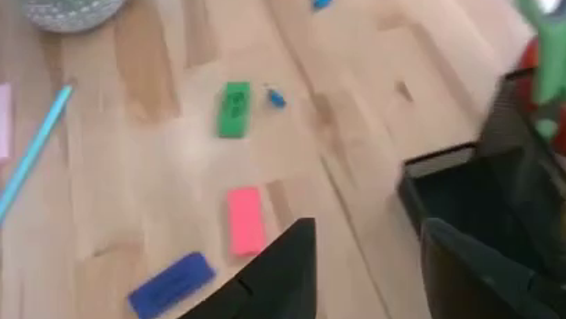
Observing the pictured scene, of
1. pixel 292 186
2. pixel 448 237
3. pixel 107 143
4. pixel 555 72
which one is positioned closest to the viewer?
pixel 448 237

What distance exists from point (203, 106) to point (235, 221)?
0.349 feet

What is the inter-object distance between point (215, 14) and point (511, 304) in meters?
0.40

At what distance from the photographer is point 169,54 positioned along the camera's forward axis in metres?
0.40

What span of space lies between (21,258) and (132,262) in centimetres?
7.4

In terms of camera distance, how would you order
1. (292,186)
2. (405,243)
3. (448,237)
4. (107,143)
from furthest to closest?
(107,143), (292,186), (405,243), (448,237)

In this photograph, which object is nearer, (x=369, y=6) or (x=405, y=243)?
(x=405, y=243)

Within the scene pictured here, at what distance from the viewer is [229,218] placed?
0.32m

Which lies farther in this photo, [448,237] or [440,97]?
[440,97]

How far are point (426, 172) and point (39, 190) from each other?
0.27m

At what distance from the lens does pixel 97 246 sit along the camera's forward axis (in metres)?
0.32

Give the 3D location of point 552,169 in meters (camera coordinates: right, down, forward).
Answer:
(0.144, 0.006, 0.225)

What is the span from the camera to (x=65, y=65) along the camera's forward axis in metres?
0.40

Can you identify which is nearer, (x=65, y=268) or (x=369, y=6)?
(x=65, y=268)

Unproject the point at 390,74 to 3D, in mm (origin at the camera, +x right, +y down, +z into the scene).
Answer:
(90, -71, 367)

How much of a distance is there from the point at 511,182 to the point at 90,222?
27.8 cm

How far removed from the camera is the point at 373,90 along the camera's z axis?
359 mm

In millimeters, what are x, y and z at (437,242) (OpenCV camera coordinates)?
(32, 17, 91)

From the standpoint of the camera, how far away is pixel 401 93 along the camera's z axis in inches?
14.01

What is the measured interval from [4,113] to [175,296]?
0.699ft

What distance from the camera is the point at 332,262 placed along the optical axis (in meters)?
0.29

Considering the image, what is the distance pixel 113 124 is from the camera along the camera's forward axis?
0.37 metres

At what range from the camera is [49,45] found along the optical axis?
0.42 m
